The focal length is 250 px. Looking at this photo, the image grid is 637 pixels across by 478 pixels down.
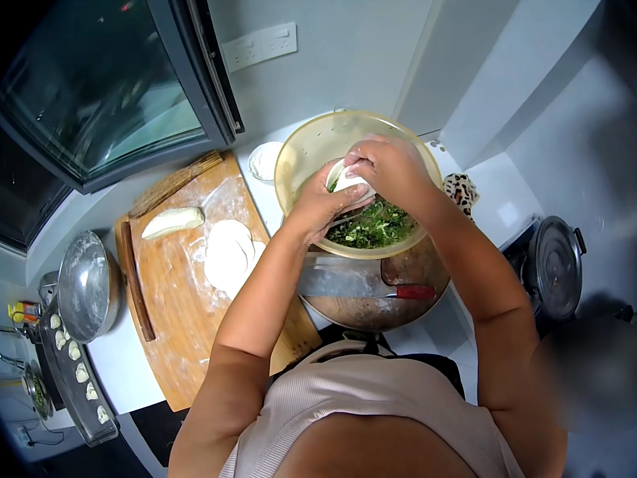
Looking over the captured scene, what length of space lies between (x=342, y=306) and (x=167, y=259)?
19.70 inches

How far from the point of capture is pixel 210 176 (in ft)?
2.240

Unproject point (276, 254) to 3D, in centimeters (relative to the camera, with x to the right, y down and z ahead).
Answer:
(-5.6, 2.1, 32.6)

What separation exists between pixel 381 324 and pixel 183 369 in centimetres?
52.4

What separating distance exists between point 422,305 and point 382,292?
3.95 inches

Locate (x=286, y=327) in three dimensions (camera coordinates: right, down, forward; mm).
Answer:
(-77, 208, 552)

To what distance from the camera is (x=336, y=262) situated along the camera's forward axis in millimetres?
539

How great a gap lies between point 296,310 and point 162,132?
0.749 m

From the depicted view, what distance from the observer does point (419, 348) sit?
1.239m

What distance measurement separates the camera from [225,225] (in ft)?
2.069

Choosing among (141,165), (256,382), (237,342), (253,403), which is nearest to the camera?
(253,403)

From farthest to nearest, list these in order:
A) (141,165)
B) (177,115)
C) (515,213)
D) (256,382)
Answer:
(515,213), (177,115), (141,165), (256,382)

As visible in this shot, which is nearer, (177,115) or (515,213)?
(177,115)

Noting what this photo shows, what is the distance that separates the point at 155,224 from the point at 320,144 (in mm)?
526

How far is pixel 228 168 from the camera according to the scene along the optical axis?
687 mm

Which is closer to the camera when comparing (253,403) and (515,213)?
(253,403)

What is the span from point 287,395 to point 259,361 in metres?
0.097

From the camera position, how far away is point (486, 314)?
255mm

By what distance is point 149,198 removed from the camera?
610mm

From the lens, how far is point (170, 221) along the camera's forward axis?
587mm

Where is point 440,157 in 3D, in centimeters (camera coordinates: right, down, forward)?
(41.8, -28.8, 74.5)

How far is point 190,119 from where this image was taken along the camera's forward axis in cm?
67.5
